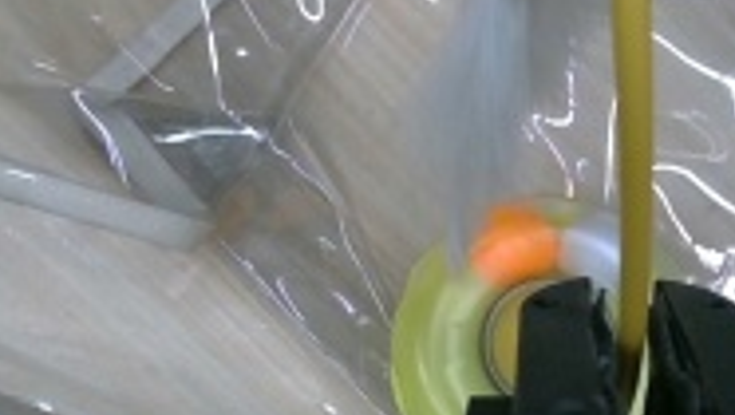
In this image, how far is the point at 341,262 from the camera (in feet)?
0.947

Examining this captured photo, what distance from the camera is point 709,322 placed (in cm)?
9.3

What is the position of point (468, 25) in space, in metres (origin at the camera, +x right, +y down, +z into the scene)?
(0.035, -0.060, 0.292)

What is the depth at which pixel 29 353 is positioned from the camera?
296mm

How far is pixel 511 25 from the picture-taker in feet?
0.949

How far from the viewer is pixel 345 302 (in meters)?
0.287

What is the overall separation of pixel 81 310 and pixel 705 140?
0.694 feet

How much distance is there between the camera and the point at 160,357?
0.291 meters

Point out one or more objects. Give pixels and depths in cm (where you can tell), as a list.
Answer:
- ball (515,247)
- disc (452,349)
- thin yellow cord (622,65)
- bag (203,65): 29.9 cm

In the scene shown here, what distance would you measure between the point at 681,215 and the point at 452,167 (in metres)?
0.078

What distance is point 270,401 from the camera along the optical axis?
28.6 centimetres

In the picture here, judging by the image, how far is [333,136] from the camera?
0.294m

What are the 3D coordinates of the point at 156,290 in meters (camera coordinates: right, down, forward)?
(-0.066, 0.028, 0.294)
